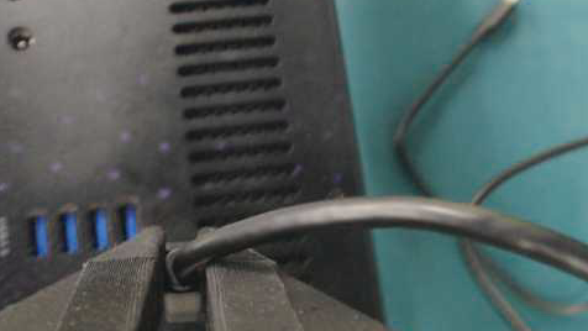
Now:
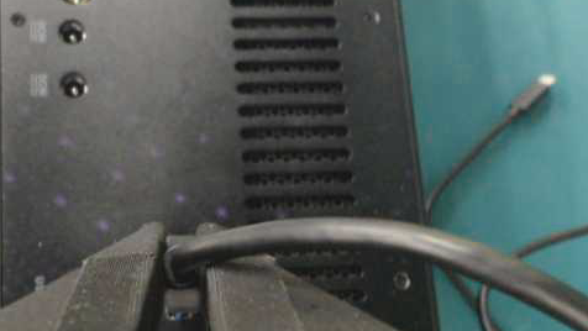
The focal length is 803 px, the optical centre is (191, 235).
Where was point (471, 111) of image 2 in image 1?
[440, 34]
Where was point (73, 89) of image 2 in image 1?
[20, 43]
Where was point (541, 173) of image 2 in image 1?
[513, 89]
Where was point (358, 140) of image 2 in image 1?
[289, 71]
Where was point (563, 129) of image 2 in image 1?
[534, 43]
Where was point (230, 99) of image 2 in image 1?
[166, 40]
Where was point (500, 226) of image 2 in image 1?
[475, 144]
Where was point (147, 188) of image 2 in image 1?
[94, 129]
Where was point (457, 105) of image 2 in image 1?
[426, 28]
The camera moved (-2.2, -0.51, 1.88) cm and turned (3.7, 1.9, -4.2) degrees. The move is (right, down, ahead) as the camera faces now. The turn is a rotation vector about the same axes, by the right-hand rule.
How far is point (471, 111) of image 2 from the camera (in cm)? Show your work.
Match in image 1: (440, 34)
Lens distortion: small
Corrected for the turn = (440, 34) rotated by (-3.7, -1.9, 4.2) degrees = (420, 107)
Disparity in x = 420 - 471 = -51 px
Pixels from centre = 420 - 191 = 229 px
Depth = (focal length · move right - pixels from centre · move ahead) / disparity = (803 · (-2.2) - 229 · 1.88) / (-51) = (-1766.6 - 430.52) / (-51) = -2197.12 / (-51) = 43.1 cm
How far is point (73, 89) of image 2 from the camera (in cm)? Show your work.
Match in image 1: (20, 43)
Lens distortion: small
Corrected for the turn = (20, 43) rotated by (-3.7, -1.9, 4.2) degrees = (7, 83)
Disparity in x = 7 - 73 = -66 px
Pixels from centre = 7 - 191 = -184 px
Depth = (focal length · move right - pixels from centre · move ahead) / disparity = (803 · (-2.2) - (-184) · 1.88) / (-66) = (-1766.6 - (-345.92)) / (-66) = -1420.68 / (-66) = 21.5 cm
